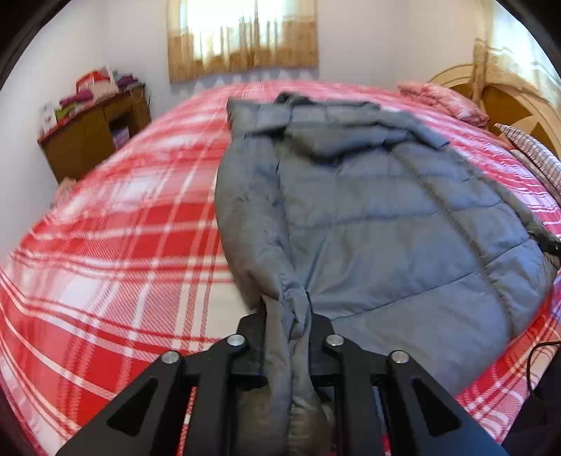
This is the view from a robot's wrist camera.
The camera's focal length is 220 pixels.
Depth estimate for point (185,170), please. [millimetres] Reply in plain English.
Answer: I'd estimate 285 millimetres.
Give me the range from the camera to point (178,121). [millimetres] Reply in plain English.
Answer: I'd say 505 millimetres.
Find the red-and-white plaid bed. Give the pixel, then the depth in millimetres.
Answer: (123,246), 193 millimetres
